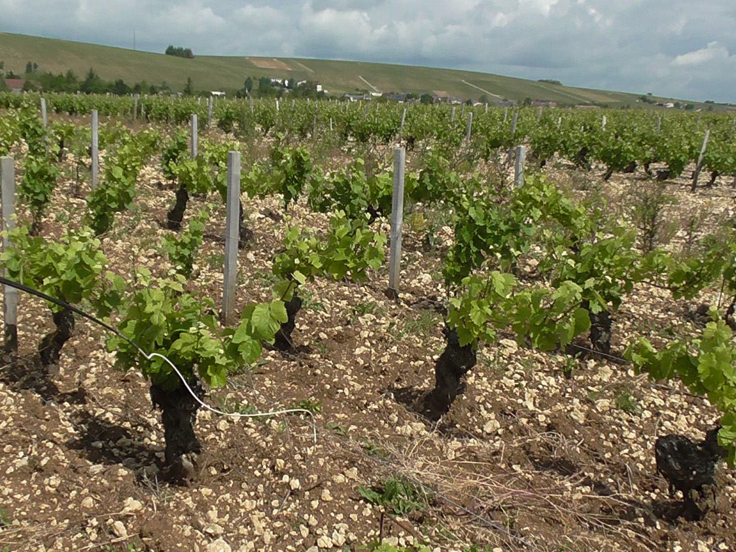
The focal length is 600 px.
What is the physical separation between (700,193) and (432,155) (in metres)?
8.29

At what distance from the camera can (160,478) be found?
3.46 m

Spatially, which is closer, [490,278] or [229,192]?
[490,278]

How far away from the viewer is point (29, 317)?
5.09 m

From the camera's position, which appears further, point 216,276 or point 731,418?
point 216,276

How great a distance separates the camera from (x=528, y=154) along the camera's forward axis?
58.9 ft

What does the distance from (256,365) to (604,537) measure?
2787 millimetres

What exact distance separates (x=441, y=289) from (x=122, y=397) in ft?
12.2

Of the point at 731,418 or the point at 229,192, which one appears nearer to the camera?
the point at 731,418

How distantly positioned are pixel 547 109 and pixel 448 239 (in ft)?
82.3

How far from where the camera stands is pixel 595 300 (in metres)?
4.90

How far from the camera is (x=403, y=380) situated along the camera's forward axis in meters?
4.84

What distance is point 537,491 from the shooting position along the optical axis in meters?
3.68

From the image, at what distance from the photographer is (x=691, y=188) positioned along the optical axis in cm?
1353

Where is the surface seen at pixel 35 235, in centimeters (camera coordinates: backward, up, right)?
(-715, 49, -404)

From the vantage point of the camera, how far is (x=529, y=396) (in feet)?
15.6

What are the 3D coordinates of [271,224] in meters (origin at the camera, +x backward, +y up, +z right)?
(-8.69, 0.75, -1.41)

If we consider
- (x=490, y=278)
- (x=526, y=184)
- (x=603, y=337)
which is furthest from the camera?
(x=526, y=184)

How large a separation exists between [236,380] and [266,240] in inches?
146

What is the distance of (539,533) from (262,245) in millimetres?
5240

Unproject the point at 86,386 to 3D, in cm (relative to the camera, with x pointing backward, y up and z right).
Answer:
(-430, -80, -205)

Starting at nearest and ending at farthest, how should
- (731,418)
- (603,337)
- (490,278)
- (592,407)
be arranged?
(731,418) → (490,278) → (592,407) → (603,337)

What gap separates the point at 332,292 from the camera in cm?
636
